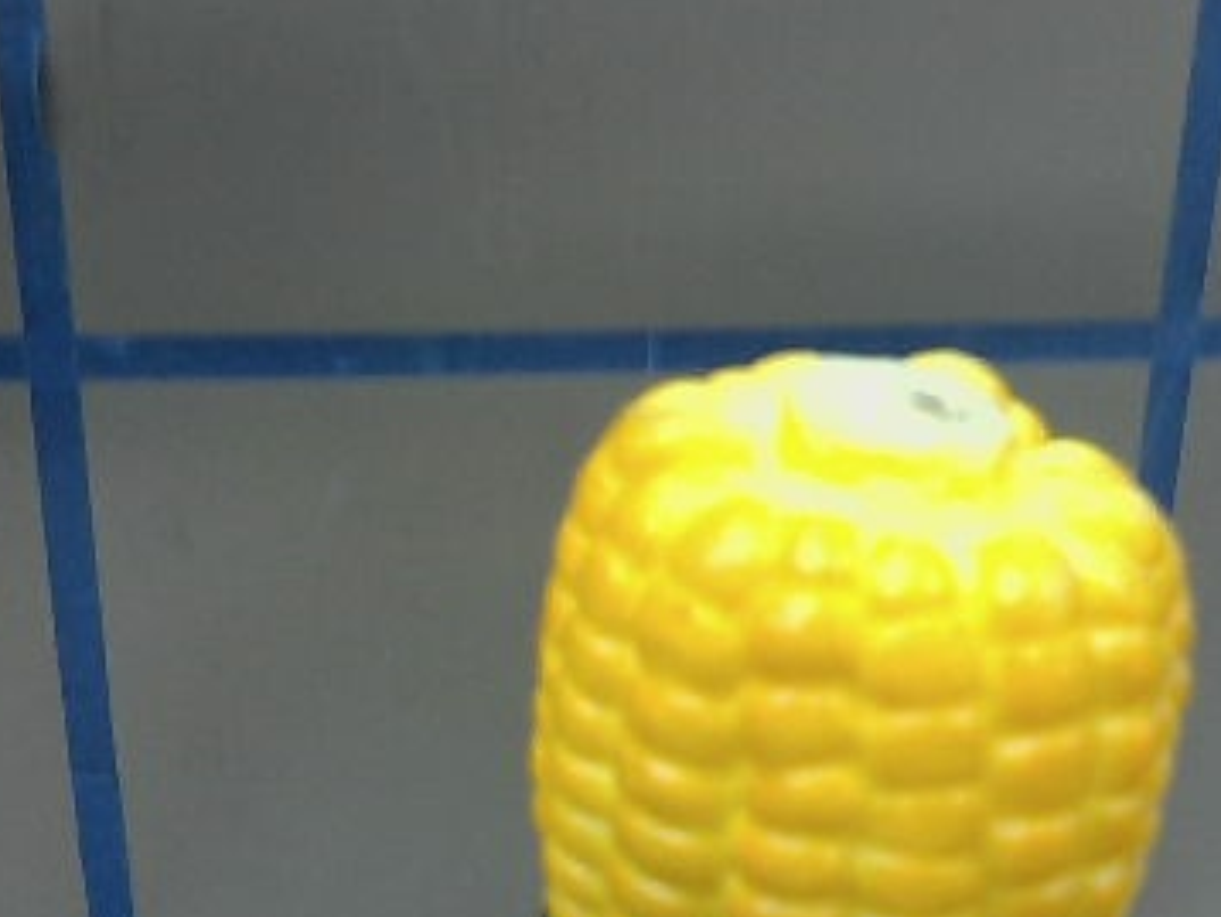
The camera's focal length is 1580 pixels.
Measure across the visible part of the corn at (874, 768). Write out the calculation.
Actual span ≈ 4.6 cm
Edges: (533, 768), (1168, 768)
Span in the image = 1168 - 533 = 635 px
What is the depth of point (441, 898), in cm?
36.7
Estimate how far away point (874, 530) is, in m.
0.11
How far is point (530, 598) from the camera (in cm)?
34.6
